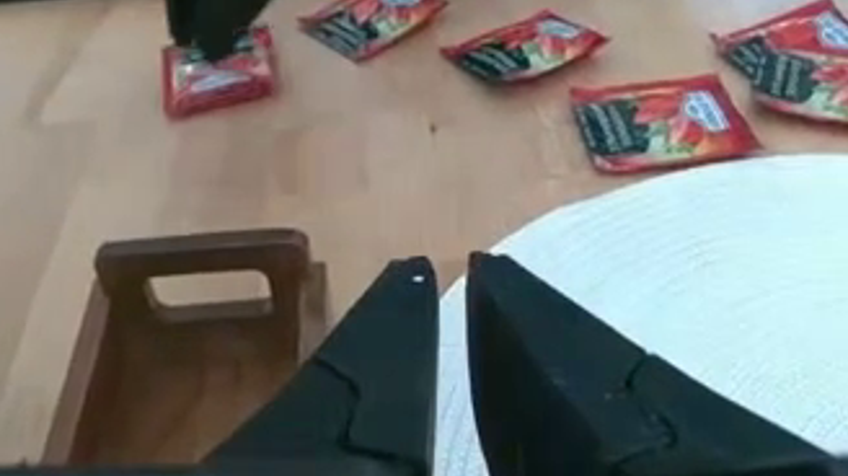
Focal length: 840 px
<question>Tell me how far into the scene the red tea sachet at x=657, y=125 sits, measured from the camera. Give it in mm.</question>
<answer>395</answer>
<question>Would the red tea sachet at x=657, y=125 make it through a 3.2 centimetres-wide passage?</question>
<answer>No.</answer>
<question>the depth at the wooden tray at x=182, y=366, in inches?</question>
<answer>12.1</answer>
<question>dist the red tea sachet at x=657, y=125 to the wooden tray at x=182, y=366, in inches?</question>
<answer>9.5</answer>
